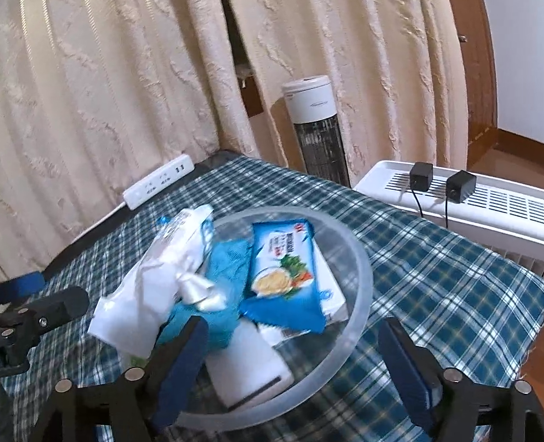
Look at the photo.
- Taking depth into account, what's the distance between the spot at pixel (231,385) and the spot at pixel (252,123)? Tell me briefly.
- Estimated: 60.7 cm.
- Taking depth into account, what's the distance between the spot at pixel (148,229) and the spot at pixel (311,293)? Tell me briefly.
- Estimated: 36.6 cm.
- Taking depth into account, what's the distance between the spot at pixel (130,184) and the spot at pixel (326,73)? Tell me briefly.
- Estimated: 55.7 cm.
